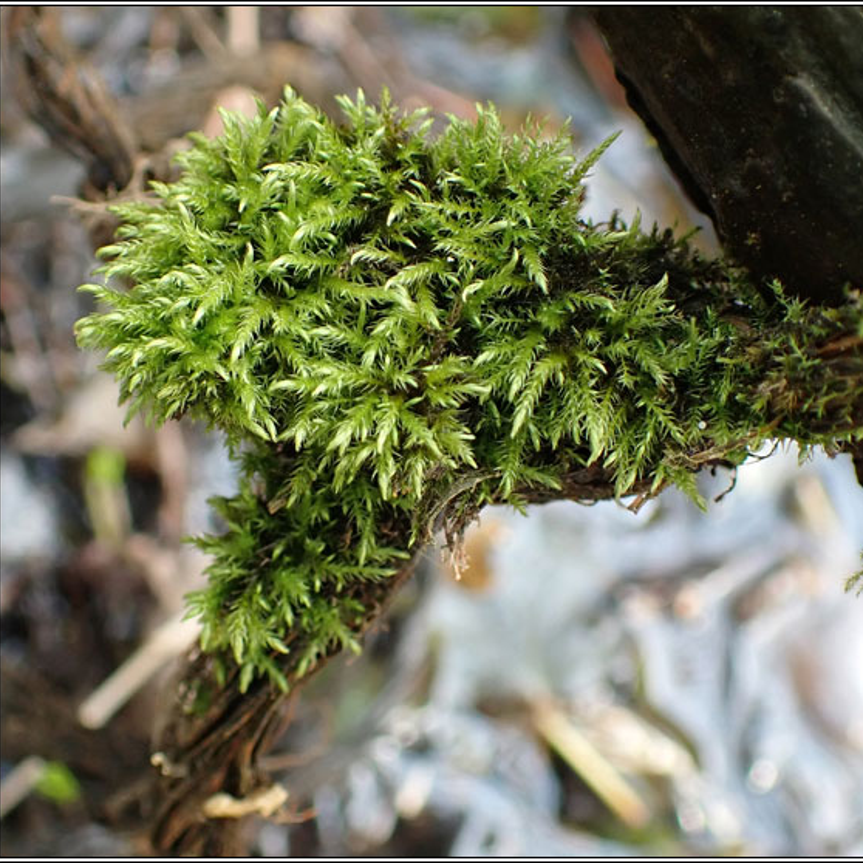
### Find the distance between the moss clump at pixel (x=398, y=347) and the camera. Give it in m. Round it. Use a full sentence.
The scene depth at the moss clump at pixel (x=398, y=347) is 0.13 meters.

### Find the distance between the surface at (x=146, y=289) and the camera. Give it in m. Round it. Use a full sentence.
The scene depth at the surface at (x=146, y=289) is 0.13 meters.

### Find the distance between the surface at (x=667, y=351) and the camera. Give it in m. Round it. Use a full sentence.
The scene depth at the surface at (x=667, y=351) is 0.13 meters.

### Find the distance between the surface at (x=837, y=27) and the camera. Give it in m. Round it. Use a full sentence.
The scene depth at the surface at (x=837, y=27) is 0.12 meters.

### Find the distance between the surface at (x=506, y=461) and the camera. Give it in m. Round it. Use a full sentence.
The scene depth at the surface at (x=506, y=461) is 0.13 meters.

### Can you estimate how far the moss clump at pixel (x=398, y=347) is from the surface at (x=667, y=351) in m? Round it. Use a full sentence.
Measured in 3D, the distance from the surface at (x=667, y=351) to the moss clump at pixel (x=398, y=347) is 0.03 meters.

